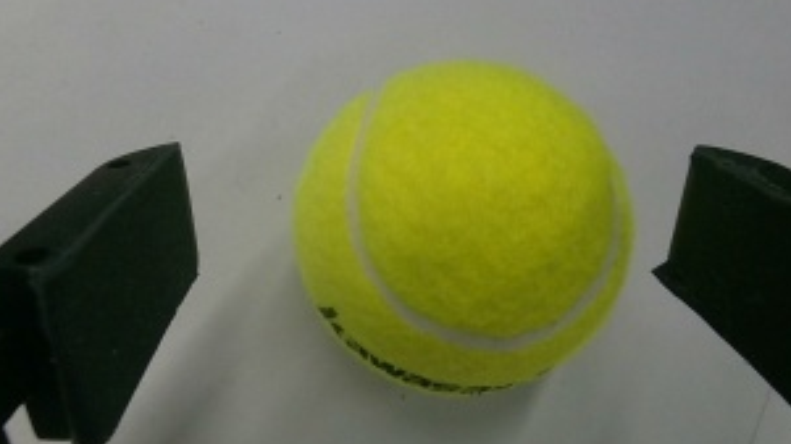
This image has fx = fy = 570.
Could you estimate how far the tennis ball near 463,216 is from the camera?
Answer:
9 cm
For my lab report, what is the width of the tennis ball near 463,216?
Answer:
6 cm
